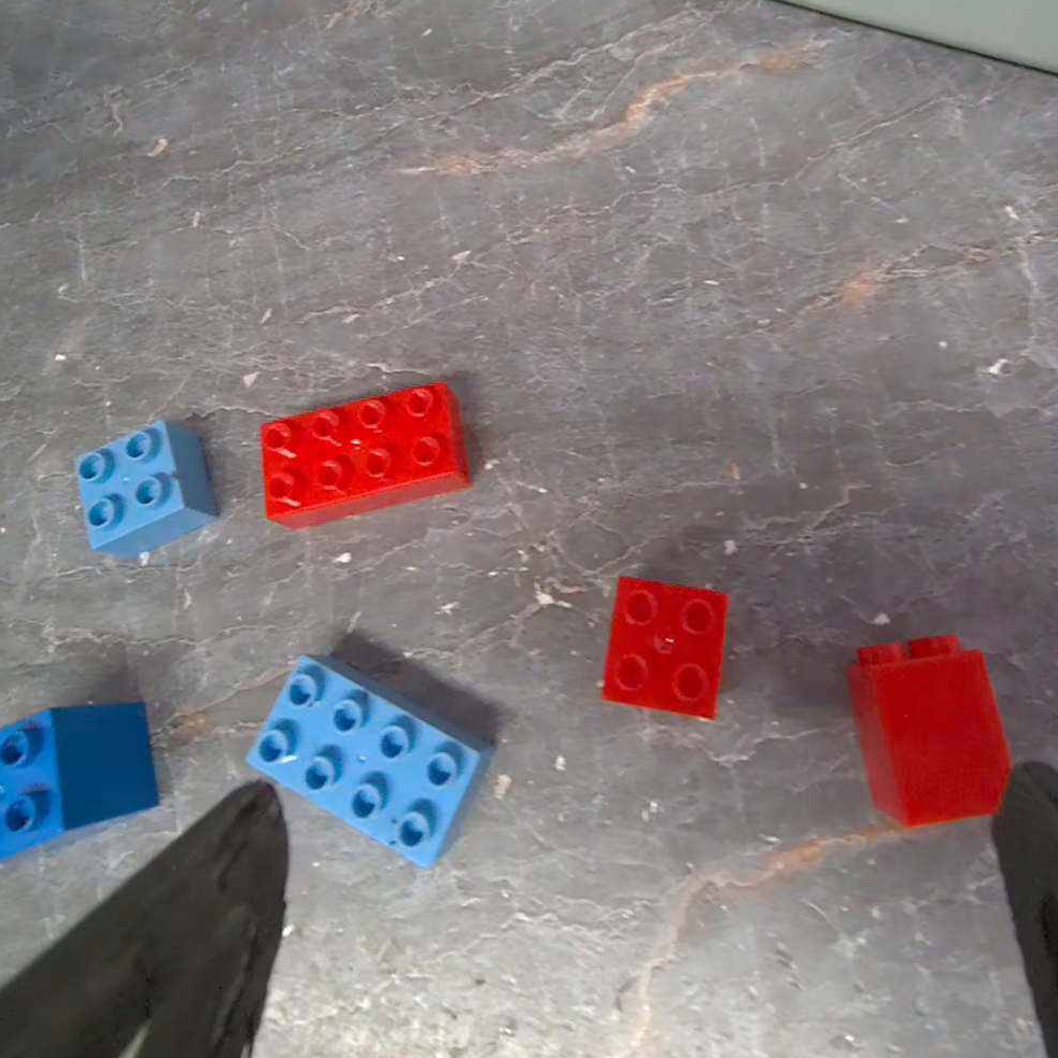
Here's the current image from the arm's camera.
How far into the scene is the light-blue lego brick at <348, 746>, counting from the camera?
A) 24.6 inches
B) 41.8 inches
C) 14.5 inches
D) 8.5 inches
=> D) 8.5 inches
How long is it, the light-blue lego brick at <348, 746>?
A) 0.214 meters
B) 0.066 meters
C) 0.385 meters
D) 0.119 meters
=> B) 0.066 meters
